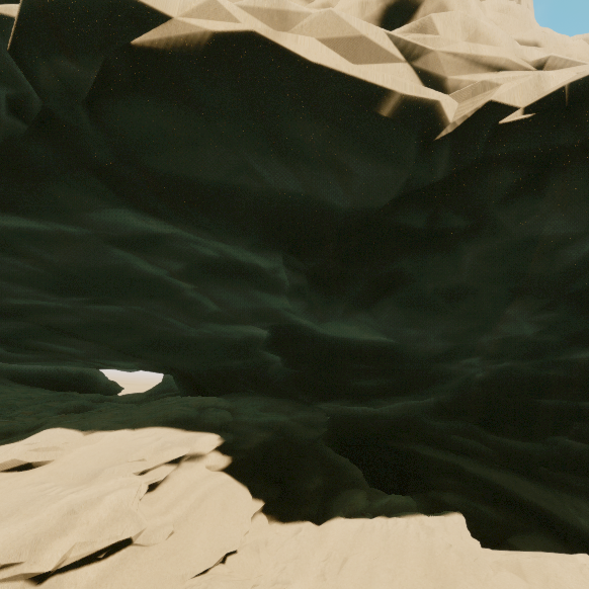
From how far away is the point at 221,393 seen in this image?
13.3 meters

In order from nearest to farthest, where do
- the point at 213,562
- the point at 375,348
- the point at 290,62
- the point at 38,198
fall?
the point at 290,62, the point at 213,562, the point at 38,198, the point at 375,348

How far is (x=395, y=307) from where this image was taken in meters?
7.02

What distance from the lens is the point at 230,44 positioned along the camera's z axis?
396 cm

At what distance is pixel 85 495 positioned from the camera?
4.37 metres

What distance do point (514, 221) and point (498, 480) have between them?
29.9 feet

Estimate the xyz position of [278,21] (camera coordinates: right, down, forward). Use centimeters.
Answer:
(-21, -367, 429)

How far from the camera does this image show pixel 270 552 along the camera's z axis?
17.7 feet

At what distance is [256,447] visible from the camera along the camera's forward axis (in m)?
6.82

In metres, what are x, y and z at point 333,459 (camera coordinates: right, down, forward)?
(1.01, 4.26, 8.43)

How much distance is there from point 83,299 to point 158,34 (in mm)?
6204

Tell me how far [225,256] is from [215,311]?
258 cm

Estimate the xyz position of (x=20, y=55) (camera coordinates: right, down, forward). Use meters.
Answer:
(-3.32, -2.90, 3.89)

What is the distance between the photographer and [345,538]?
5658 millimetres

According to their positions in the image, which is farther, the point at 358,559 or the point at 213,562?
the point at 358,559

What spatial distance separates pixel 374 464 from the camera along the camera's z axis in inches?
537

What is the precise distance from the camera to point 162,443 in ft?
18.7

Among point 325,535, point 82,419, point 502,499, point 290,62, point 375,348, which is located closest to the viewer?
point 290,62

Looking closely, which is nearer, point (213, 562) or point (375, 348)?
point (213, 562)

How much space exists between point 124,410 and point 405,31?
1006cm

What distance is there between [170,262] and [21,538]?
4713mm

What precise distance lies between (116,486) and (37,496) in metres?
0.95

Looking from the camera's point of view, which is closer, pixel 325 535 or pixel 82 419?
pixel 325 535
